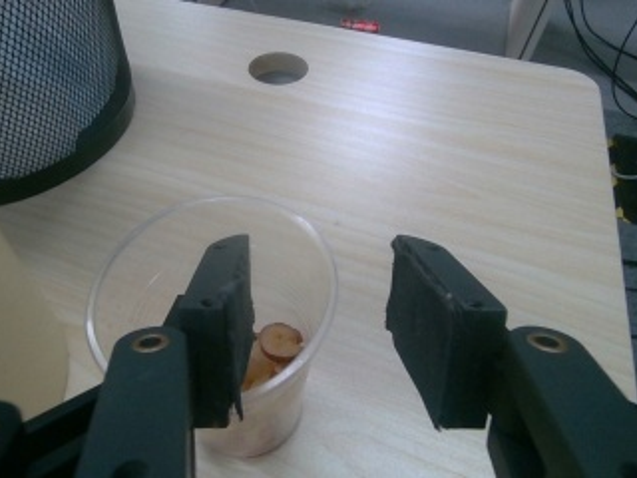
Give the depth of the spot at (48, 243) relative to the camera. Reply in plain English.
23.4cm or so.
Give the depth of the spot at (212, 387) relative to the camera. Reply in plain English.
7.6cm or so.
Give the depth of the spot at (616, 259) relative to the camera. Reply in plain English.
25.3cm or so.
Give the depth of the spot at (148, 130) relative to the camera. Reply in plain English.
29.7cm or so.
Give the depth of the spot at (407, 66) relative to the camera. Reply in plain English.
35.9cm or so.
